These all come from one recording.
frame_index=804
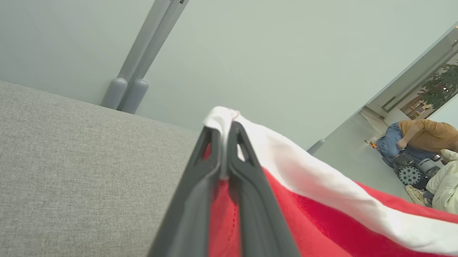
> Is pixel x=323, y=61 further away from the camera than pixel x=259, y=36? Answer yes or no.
Yes
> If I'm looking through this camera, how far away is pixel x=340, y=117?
Approx. 1.125 m
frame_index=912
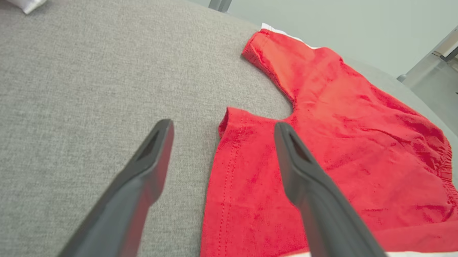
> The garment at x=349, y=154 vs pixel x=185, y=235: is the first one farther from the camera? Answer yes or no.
Yes
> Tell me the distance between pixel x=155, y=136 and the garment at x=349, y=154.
Approx. 0.210 m
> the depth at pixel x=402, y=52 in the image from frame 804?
Approx. 0.939 m
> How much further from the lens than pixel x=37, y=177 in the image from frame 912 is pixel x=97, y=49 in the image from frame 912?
Approx. 0.074 m
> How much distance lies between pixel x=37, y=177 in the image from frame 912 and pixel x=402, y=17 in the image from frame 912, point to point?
Approx. 1.128 m
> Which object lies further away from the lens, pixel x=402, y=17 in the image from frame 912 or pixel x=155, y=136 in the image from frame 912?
Pixel x=402, y=17 in the image from frame 912
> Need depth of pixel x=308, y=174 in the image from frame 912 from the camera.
Approx. 0.077 m
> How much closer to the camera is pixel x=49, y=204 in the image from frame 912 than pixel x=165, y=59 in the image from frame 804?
0.481 m
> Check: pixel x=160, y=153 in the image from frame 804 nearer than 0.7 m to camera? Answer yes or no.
Yes
